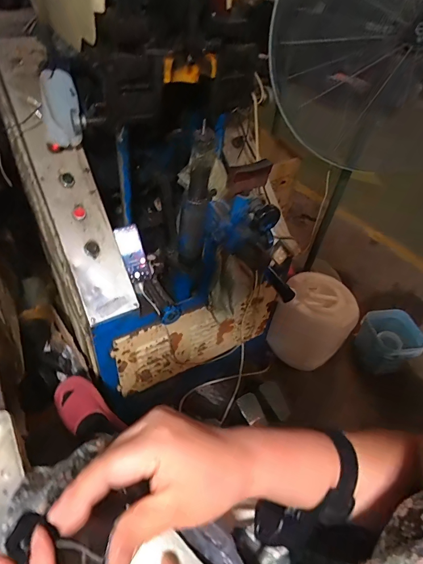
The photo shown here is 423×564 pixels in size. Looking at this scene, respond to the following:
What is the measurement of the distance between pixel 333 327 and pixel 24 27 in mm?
1345

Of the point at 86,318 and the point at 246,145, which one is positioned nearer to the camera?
the point at 86,318

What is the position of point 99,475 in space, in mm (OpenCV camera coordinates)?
(-72, 125, 228)

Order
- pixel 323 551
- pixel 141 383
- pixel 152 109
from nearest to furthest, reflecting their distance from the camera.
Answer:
pixel 323 551, pixel 152 109, pixel 141 383

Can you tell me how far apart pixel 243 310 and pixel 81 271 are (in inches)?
21.28

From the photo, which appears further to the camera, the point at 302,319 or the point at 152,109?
the point at 302,319

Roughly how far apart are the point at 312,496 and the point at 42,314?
108.1 cm

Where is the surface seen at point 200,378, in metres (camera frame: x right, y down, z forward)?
(-0.044, 0.389, 1.421)

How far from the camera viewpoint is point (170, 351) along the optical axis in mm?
1057

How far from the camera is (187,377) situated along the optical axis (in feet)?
4.654

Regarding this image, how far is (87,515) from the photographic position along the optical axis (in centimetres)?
22.3

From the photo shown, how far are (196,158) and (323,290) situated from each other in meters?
0.894

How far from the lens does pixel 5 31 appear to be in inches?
32.72

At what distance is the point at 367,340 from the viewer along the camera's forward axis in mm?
1546

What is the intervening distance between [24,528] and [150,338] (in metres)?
0.692

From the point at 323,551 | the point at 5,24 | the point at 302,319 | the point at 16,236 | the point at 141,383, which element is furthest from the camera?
the point at 16,236

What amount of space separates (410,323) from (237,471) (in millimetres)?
1545

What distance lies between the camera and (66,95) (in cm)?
75.8

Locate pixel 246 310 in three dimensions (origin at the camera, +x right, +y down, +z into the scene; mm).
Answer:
(113, 92, 1162)

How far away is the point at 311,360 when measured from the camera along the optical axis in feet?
4.942

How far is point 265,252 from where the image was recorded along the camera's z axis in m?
0.732

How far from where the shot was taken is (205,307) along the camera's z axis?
993 mm

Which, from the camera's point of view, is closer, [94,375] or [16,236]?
[94,375]
